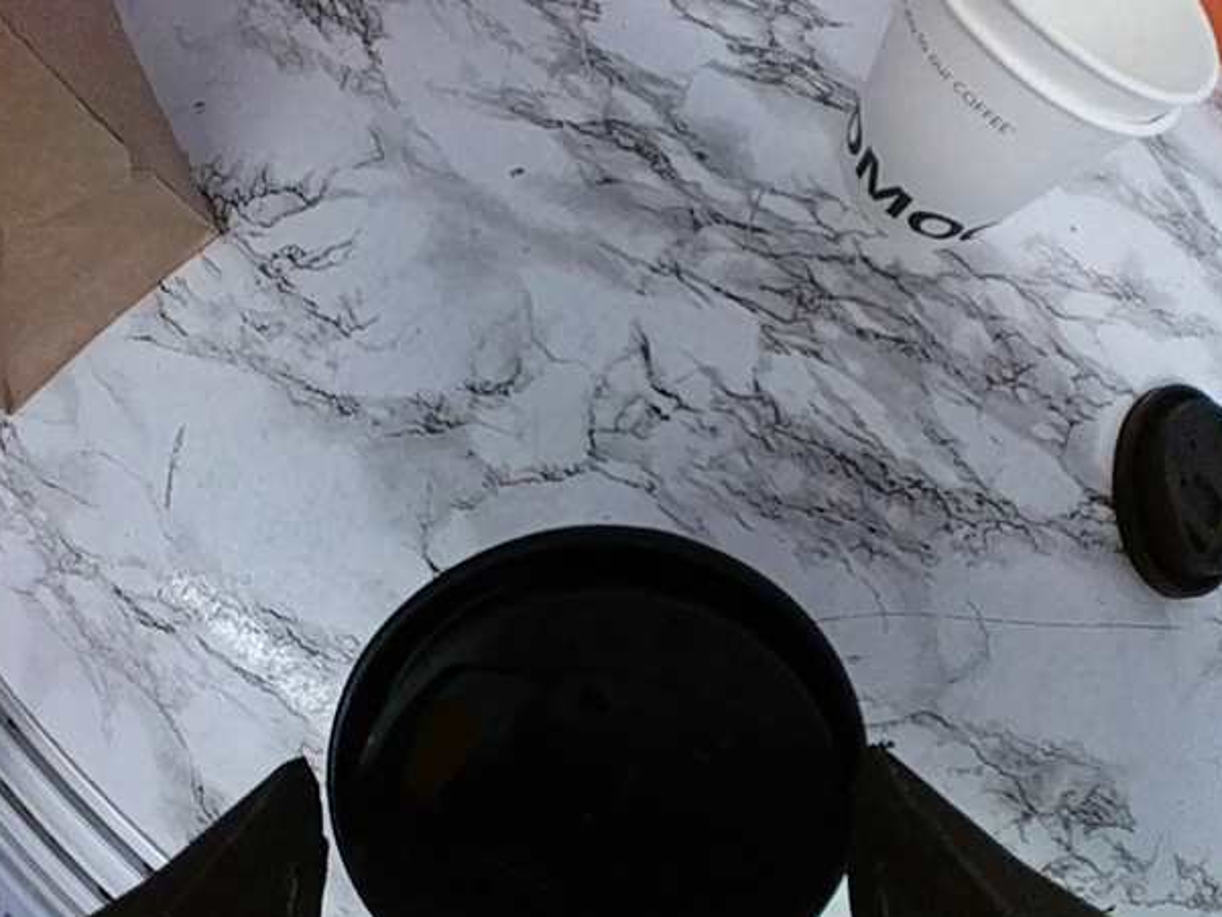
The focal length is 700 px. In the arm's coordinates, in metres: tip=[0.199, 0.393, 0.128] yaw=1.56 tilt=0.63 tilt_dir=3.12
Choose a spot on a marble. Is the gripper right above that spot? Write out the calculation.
Marble: pixel (547, 271)
Going straight down, the gripper lands at: (587, 805)
Gap right in the image ≈ -0.008 m
Gap up in the image ≈ 0.133 m
Image right, in the arm's axes = (cos(yaw), sin(yaw)) = (cos(1.56), sin(1.56)) = (0.011, 1.000)
Image up, in the arm's axes = (-sin(yaw), cos(yaw)) = (-1.000, 0.011)
Move = gap right × image right + gap up × image up = -0.008 × (0.011, 1.000) + 0.133 × (-1.000, 0.011) = (-0.133, -0.007) m
Target = tip + move = (0.199, 0.393) + (-0.133, -0.007) = (0.066, 0.386) m
Distance to move = √((-0.133)² + (-0.007)²) = 0.133 m
Lined up (within 0.02 m)? 0.133 ≥ 0.02, so no
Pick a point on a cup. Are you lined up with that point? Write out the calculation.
Cup: pixel (1013, 78)
Going straight down, the gripper lands at: (587, 805)
Gap right in the image ≈ 0.103 m
Gap up in the image ≈ 0.143 m
Image right, in the arm's axes = (cos(yaw), sin(yaw)) = (cos(1.56), sin(1.56)) = (0.011, 1.000)
Image up, in the arm's axes = (-sin(yaw), cos(yaw)) = (-1.000, 0.011)
Move = gap right × image right + gap up × image up = 0.103 × (0.011, 1.000) + 0.143 × (-1.000, 0.011) = (-0.142, 0.105) m
Target = tip + move = (0.199, 0.393) + (-0.142, 0.105) = (0.057, 0.498) m
Distance to move = √((-0.142)² + 0.105²) = 0.177 m
Lined up (within 0.02 m)? 0.177 ≥ 0.02, so no
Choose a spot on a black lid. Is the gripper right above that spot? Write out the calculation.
Black lid: pixel (1180, 454)
Going straight down, the gripper lands at: (587, 805)
Gap right in the image ≈ 0.233 m
Gap up in the image ≈ 0.066 m
Image right, in the arm's axes = (cos(yaw), sin(yaw)) = (cos(1.56), sin(1.56)) = (0.011, 1.000)
Image up, in the arm's axes = (-sin(yaw), cos(yaw)) = (-1.000, 0.011)
Move = gap right × image right + gap up × image up = 0.233 × (0.011, 1.000) + 0.066 × (-1.000, 0.011) = (-0.063, 0.234) m
Target = tip + move = (0.199, 0.393) + (-0.063, 0.234) = (0.136, 0.627) m
Distance to move = √((-0.063)² + 0.234²) = 0.242 m
Lined up (within 0.02 m)? 0.242 ≥ 0.02, so no
